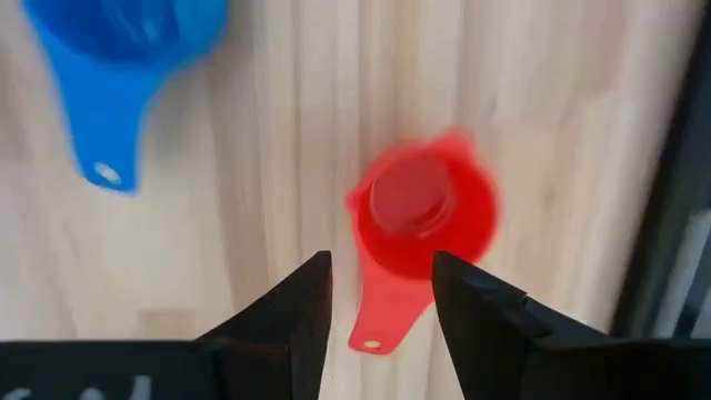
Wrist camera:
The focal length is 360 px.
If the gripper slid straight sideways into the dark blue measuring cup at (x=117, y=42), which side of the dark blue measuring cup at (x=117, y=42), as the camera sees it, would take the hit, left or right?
right
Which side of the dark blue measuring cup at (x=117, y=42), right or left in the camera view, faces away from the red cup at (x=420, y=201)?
left
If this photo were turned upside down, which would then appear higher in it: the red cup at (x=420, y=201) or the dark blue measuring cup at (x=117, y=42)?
the red cup
